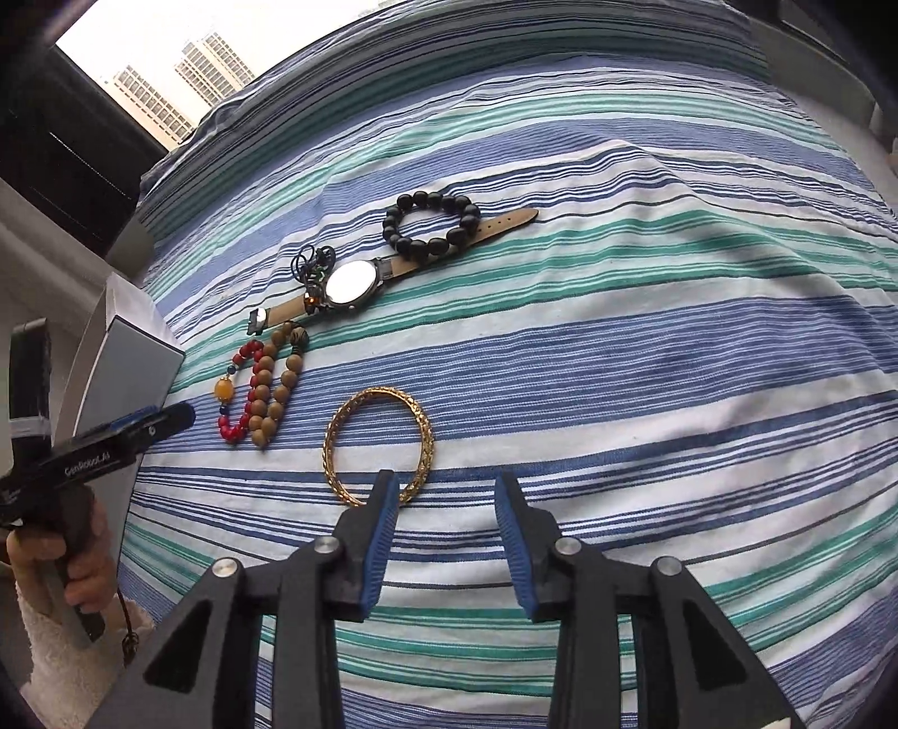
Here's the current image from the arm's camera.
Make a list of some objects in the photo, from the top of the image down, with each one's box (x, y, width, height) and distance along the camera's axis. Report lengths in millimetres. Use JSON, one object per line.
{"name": "black bead bracelet", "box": [382, 191, 99, 70], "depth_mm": 194}
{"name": "wristwatch", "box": [247, 208, 291, 127], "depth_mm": 214}
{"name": "gold bangle", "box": [322, 386, 112, 120], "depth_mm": 164}

